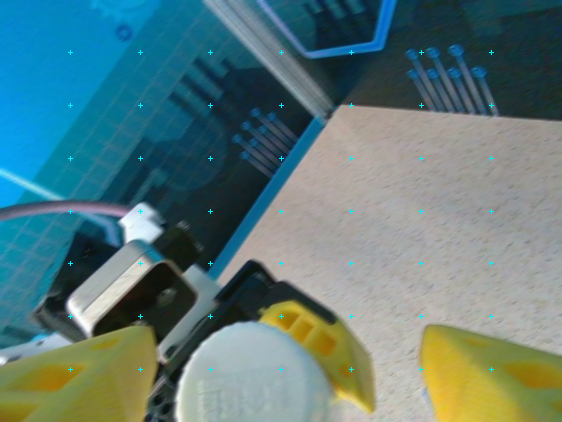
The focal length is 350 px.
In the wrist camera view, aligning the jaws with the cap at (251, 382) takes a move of 0.010 m left and 0.012 m down.
